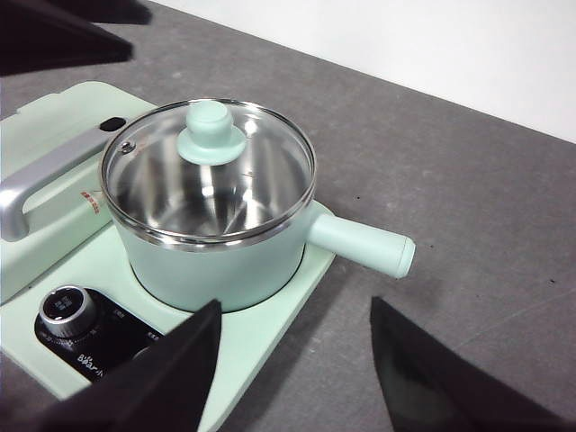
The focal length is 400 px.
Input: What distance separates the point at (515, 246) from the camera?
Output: 46.4 centimetres
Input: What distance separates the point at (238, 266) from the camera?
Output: 27.8 centimetres
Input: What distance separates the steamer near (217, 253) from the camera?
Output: 26.1 centimetres
